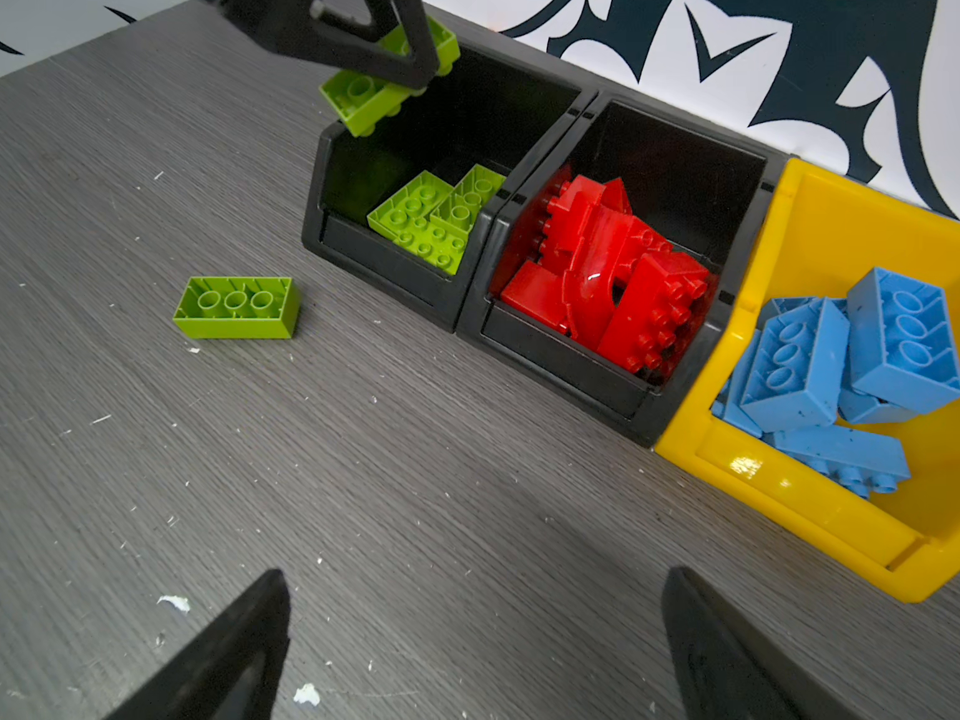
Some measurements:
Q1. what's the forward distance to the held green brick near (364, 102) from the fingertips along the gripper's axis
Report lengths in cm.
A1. 17.7 cm

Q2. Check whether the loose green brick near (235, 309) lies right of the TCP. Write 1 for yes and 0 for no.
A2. 0

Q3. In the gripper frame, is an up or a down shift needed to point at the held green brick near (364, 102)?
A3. up

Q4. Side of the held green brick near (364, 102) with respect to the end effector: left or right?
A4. left

